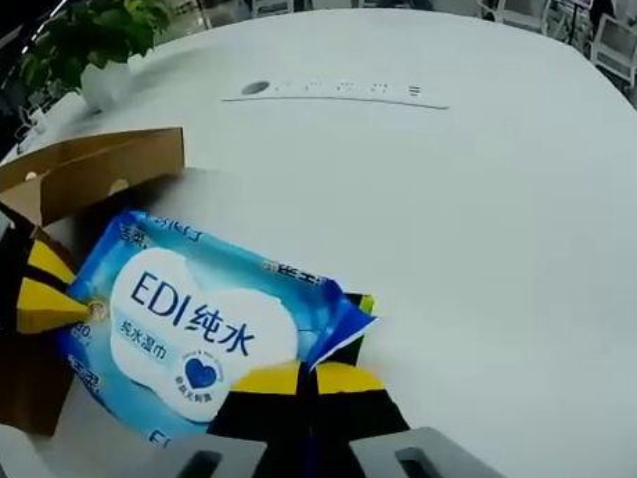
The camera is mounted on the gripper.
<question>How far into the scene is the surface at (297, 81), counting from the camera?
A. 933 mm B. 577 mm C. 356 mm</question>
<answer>C</answer>
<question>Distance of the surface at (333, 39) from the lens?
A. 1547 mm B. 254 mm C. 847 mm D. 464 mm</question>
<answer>D</answer>
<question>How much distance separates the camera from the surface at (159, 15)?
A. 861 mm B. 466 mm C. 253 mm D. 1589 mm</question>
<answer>B</answer>
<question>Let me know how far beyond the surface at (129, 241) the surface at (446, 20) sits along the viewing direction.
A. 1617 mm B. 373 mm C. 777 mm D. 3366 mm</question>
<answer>B</answer>
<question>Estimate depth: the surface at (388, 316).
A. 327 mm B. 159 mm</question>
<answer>B</answer>
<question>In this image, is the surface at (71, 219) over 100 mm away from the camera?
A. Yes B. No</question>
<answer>A</answer>
